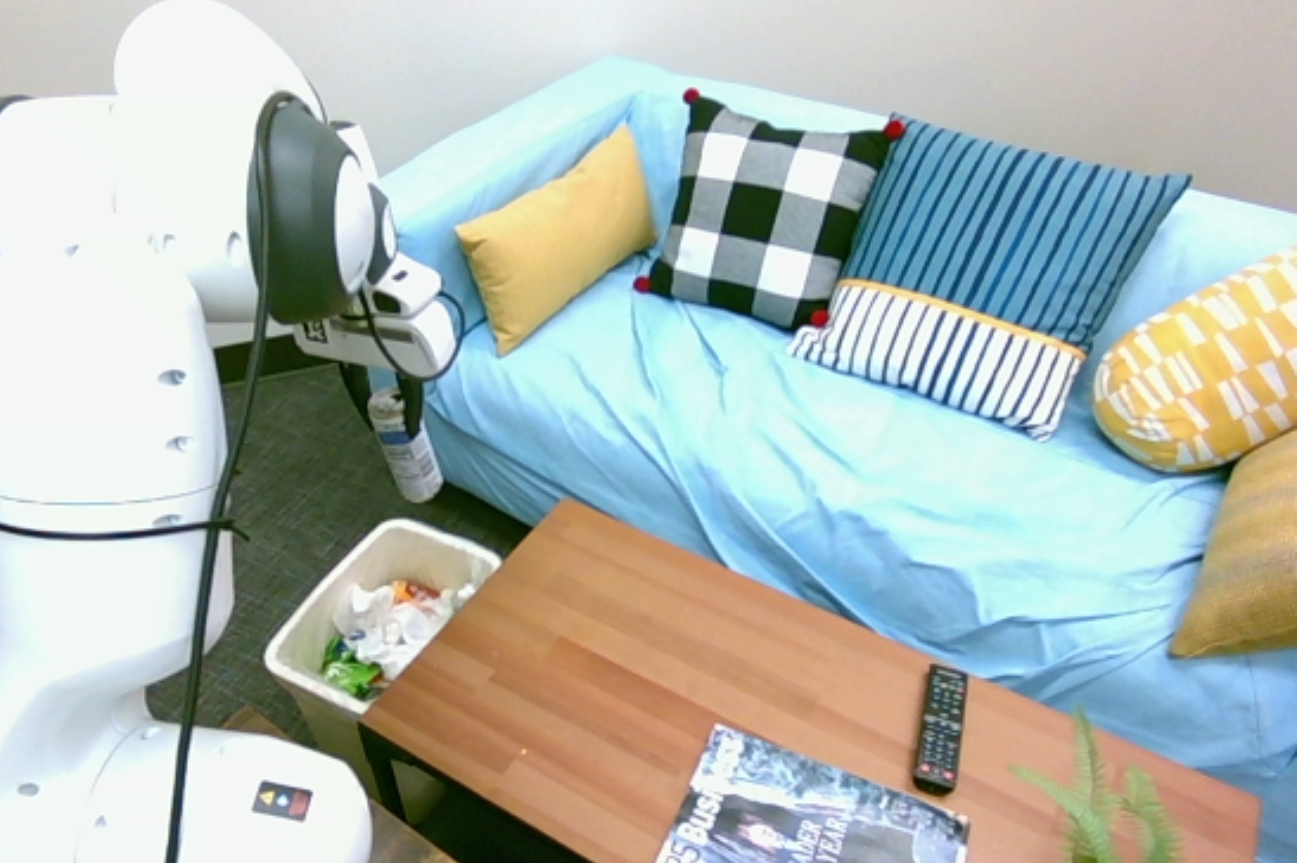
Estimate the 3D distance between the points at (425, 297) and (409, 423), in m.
0.172
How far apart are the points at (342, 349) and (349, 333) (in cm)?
2.9
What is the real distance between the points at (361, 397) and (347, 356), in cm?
5.8
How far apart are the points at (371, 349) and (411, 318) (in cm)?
8.7
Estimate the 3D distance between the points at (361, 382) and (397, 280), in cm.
16.4
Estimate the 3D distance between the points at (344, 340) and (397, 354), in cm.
6.9
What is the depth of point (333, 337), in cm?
103.3
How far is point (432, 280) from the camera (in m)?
0.960
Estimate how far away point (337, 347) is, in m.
1.039
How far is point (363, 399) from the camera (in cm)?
108.9
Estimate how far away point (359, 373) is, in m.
1.068
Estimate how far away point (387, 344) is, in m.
1.000
